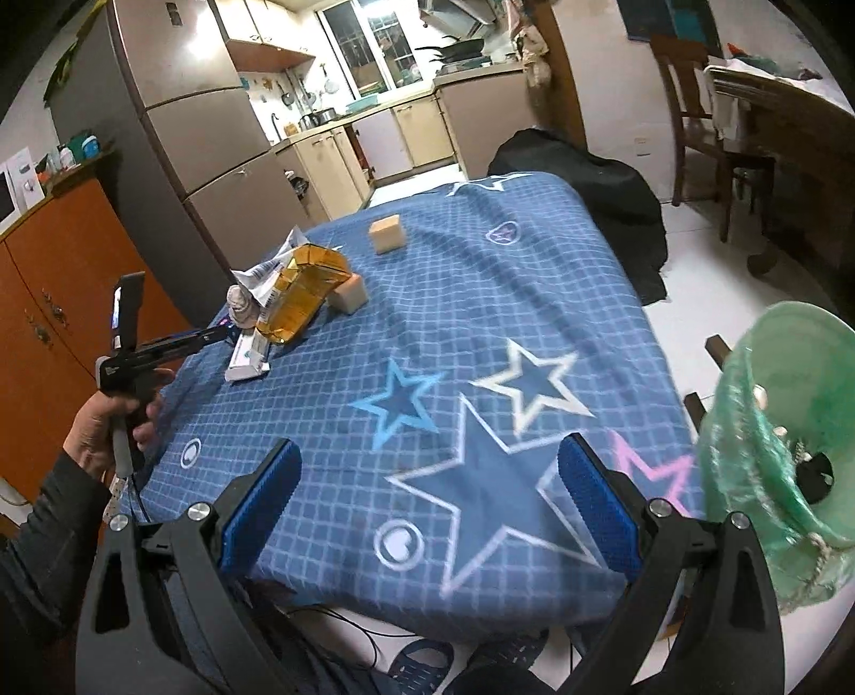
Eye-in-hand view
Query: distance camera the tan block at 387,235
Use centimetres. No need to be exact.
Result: 38
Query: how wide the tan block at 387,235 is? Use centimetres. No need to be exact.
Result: 4
